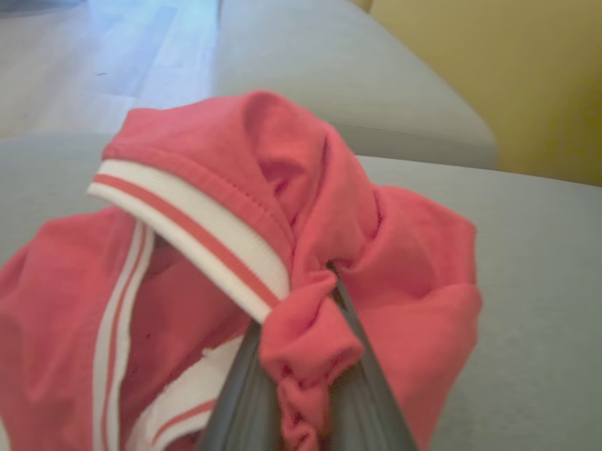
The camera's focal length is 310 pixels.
the spot at (478, 392) depth value: 18 cm.
distance the spot at (524, 289) to the spot at (455, 176): 17 cm.
Distance (the spot at (501, 191), the spot at (519, 313)): 19 cm.
measured depth of the spot at (519, 313): 23 cm.
the spot at (103, 68) z distance from camera: 117 cm.
the spot at (501, 191) or the spot at (524, 289) farther away: The spot at (501, 191).
depth order the spot at (384, 20) vs the spot at (455, 176) - farther: The spot at (384, 20).
range the spot at (478, 392) to the spot at (384, 20): 139 cm.
